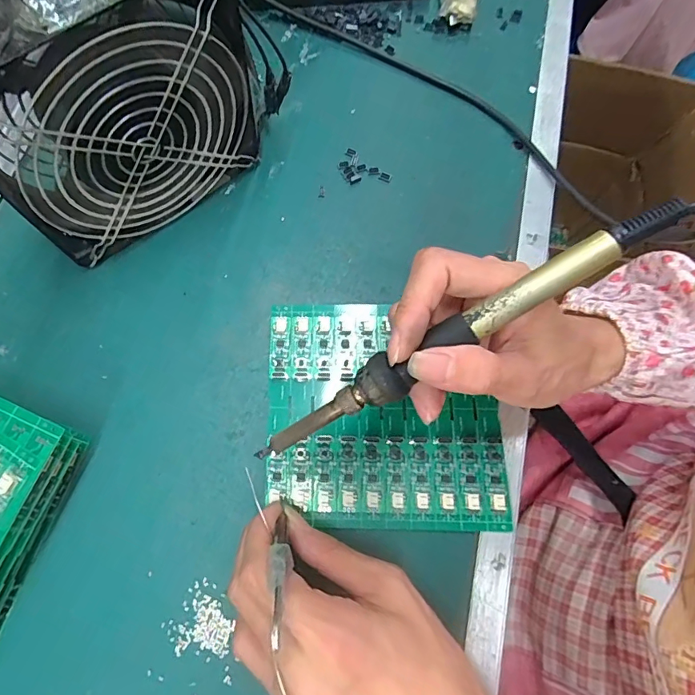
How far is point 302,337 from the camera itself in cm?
29.8

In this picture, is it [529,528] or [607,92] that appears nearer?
[529,528]

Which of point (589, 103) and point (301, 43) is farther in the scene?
point (589, 103)

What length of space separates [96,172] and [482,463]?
0.275 metres

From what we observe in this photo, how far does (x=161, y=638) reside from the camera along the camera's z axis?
0.816ft

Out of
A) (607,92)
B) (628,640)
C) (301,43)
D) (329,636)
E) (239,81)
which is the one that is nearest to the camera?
(329,636)

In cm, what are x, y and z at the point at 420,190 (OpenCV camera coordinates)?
(5.1, -11.5, 33.7)

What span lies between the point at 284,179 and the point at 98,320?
16.4cm

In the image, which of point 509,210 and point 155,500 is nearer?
point 155,500

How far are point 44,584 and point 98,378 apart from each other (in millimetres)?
118

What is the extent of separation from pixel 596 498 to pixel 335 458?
232mm

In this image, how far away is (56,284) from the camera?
0.951 feet

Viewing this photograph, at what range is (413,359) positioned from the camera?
0.645 ft

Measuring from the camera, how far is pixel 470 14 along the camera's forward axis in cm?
36.8

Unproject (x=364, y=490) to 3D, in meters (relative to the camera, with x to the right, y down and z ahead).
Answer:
(0.008, 0.083, 0.279)

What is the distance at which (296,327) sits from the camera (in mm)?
299

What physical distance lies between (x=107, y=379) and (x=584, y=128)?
95.3 cm

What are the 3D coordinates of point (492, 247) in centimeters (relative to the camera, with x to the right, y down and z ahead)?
(9.8, -7.0, 32.9)

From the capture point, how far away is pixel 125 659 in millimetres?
246

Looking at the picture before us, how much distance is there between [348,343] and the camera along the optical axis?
11.76 inches

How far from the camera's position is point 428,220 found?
0.333 m

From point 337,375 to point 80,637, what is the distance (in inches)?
8.04

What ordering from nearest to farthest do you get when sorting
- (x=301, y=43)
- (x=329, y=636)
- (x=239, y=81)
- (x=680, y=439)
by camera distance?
(x=329, y=636) → (x=239, y=81) → (x=301, y=43) → (x=680, y=439)
